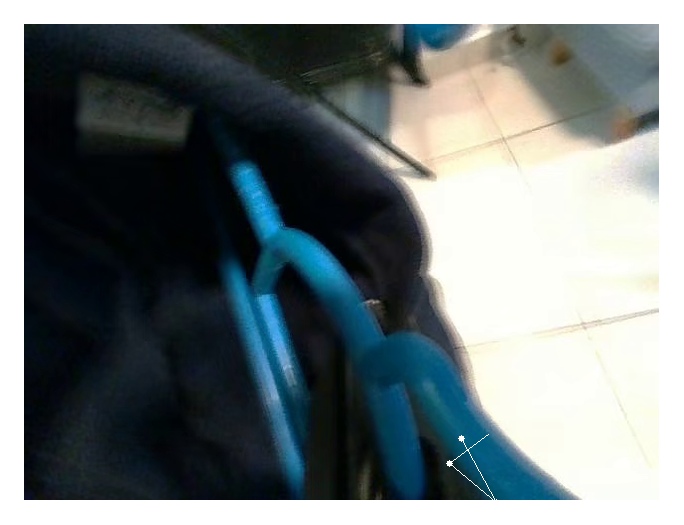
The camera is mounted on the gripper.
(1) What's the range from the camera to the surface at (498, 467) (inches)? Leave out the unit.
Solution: 2.1
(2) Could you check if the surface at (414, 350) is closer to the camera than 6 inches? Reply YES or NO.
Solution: YES
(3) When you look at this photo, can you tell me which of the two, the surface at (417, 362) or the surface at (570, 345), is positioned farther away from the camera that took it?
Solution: surface at (570, 345)
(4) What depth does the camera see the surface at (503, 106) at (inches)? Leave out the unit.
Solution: 43.3
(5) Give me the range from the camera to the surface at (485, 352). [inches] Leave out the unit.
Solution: 33.3
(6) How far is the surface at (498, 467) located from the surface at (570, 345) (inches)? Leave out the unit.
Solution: 34.3
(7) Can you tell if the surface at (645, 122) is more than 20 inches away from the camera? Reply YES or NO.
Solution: YES
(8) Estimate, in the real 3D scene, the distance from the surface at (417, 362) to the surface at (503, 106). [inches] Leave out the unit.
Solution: 47.6
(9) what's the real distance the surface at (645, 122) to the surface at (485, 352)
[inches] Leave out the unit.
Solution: 25.2
